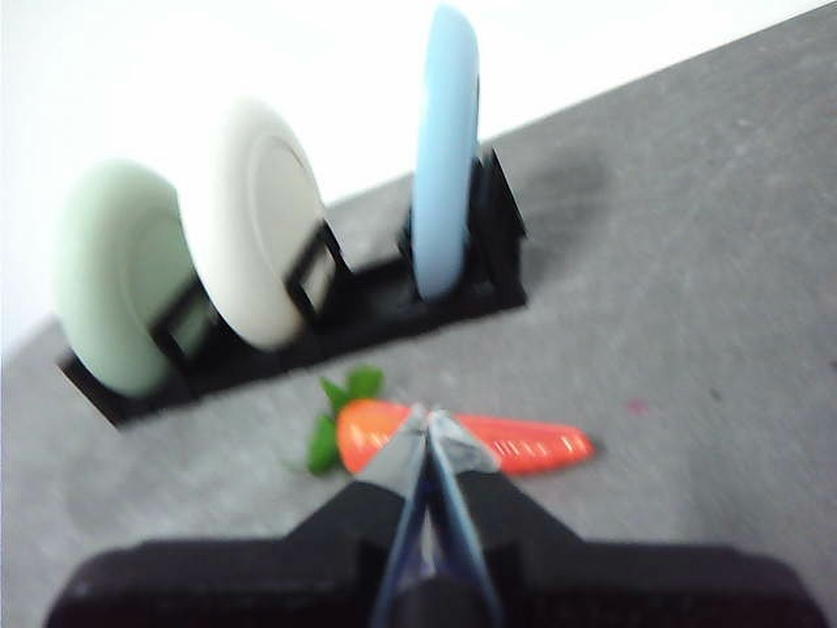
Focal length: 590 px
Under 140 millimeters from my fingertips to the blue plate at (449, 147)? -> no
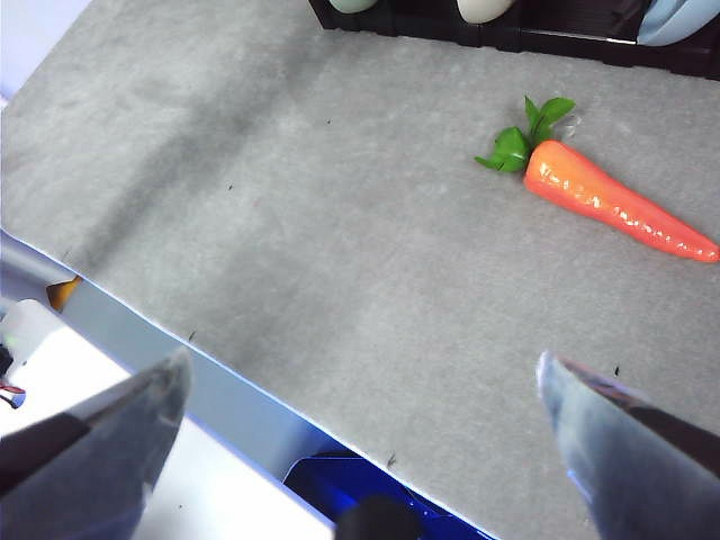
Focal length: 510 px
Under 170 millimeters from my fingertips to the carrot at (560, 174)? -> no
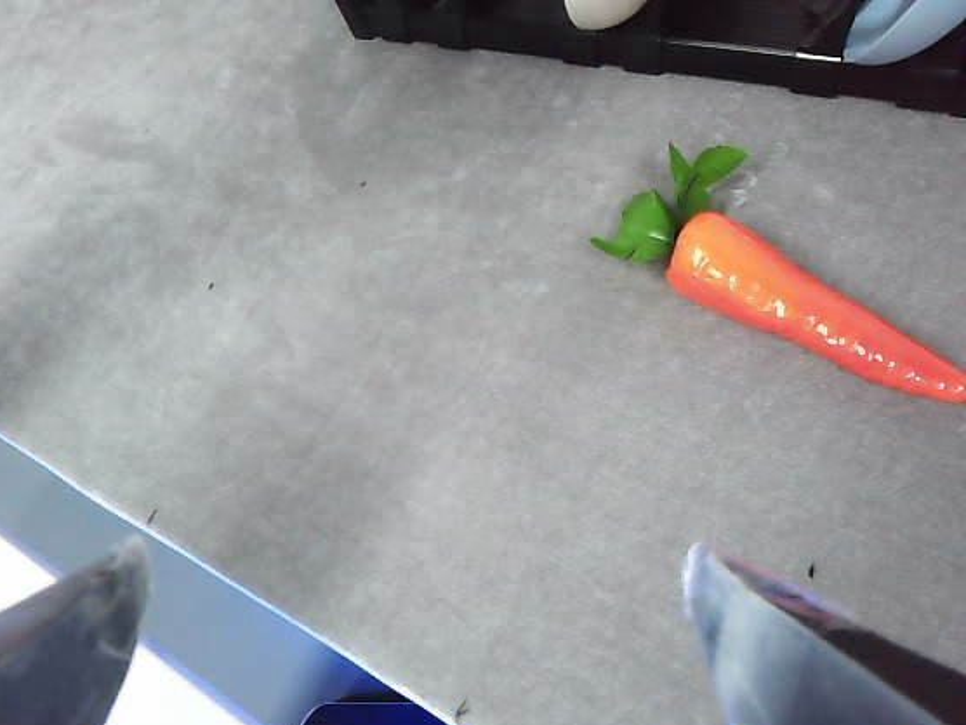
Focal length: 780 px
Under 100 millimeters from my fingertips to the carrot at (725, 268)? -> no
